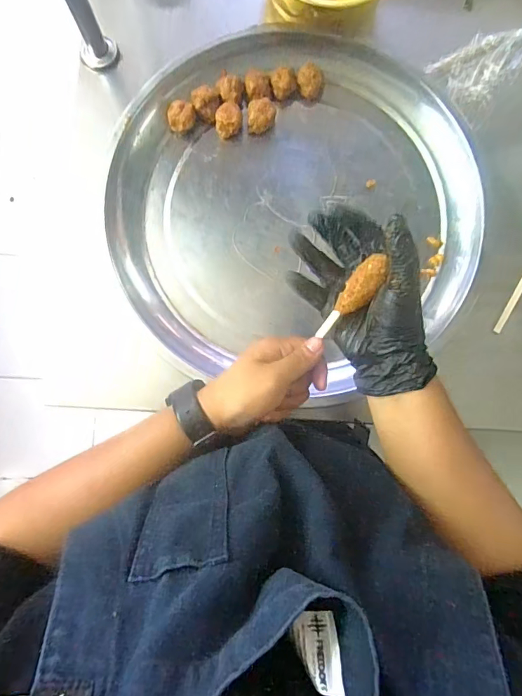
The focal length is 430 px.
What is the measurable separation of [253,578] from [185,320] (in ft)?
1.243

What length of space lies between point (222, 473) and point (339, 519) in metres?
0.092

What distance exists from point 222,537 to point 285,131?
528 mm

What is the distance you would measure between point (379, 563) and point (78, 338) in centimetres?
158.7

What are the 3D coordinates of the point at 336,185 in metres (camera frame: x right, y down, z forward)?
(0.101, -0.218, 0.576)

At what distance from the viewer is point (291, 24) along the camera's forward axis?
55.3 centimetres

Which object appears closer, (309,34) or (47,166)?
(309,34)

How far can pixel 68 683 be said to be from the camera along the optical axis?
0.176m

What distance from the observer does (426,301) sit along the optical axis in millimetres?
553

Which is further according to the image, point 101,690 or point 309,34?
point 309,34

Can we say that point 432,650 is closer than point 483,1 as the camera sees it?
Yes

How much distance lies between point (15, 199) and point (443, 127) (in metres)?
1.454

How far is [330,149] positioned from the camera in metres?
0.581

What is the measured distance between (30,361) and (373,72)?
144.2 centimetres

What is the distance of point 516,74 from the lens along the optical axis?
0.603 m

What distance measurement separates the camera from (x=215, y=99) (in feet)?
1.841

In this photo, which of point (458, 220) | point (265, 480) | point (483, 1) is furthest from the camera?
point (483, 1)

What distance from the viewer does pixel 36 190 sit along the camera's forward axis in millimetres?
1523

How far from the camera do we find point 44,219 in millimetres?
1545

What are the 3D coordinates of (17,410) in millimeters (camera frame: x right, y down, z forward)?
(-873, 223, 1540)

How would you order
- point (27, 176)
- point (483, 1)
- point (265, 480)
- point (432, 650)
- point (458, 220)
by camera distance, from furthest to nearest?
point (27, 176) → point (483, 1) → point (458, 220) → point (265, 480) → point (432, 650)

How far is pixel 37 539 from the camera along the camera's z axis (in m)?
0.336

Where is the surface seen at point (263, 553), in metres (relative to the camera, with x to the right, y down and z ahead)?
(0.001, 0.112, 0.234)
